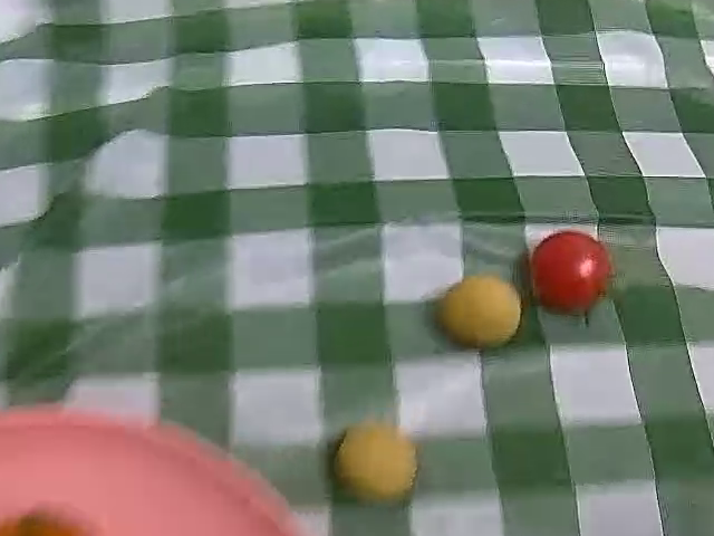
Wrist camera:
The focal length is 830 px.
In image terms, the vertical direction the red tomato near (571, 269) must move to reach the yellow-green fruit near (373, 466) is down.
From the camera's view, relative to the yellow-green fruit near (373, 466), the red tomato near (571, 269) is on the right.
